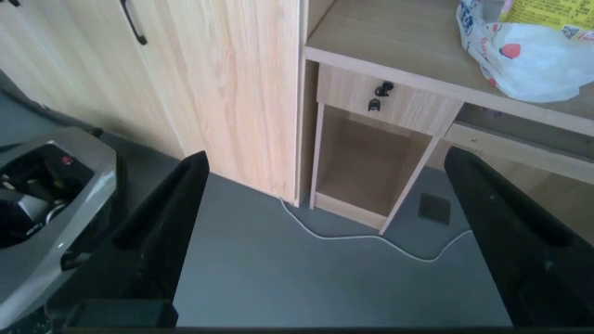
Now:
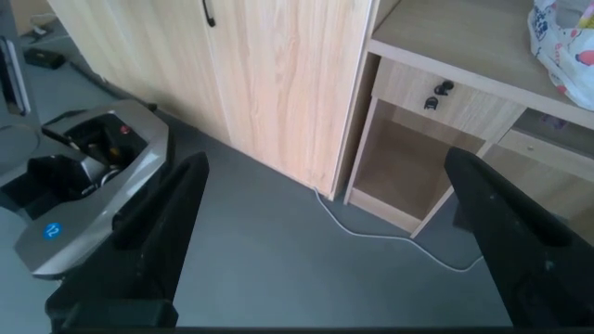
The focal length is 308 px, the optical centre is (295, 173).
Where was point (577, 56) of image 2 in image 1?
[501, 49]
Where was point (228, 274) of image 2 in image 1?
[198, 297]
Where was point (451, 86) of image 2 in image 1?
[391, 87]
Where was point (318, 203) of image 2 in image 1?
[285, 211]
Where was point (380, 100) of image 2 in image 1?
[326, 105]
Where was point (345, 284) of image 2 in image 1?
[319, 291]
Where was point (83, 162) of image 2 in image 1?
[20, 202]
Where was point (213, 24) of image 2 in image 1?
[144, 42]
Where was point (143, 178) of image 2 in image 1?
[93, 210]
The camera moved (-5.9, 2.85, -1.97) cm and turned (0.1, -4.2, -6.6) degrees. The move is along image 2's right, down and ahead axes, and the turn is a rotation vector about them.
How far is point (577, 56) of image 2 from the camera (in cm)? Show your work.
Match in image 1: (501, 49)
Lens distortion: small
With the camera's turn undone = (501, 49) rotated by (-0.1, 4.2, 6.6) degrees = (549, 70)
Disparity in x = 549 − 577 = -28 px
Pixels from centre = 549 − 295 = 254 px
Depth = (focal length × move right − pixels from centre × move ahead) / disparity = (308 × (-5.9) − 254 × (-1.97)) / (-28) = (-1817.2 − (-500.38)) / (-28) = -1316.82 / (-28) = 47.0 cm
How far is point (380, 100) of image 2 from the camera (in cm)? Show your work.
Match in image 1: (326, 105)
Lens distortion: small
With the camera's turn undone = (326, 105) rotated by (-0.1, 4.2, 6.6) degrees = (357, 110)
Disparity in x = 357 − 380 = -23 px
Pixels from centre = 357 − 295 = 62 px
Depth = (focal length × move right − pixels from centre × move ahead) / disparity = (308 × (-5.9) − 62 × (-1.97)) / (-23) = (-1817.2 − (-122.14)) / (-23) = -1695.06 / (-23) = 73.7 cm
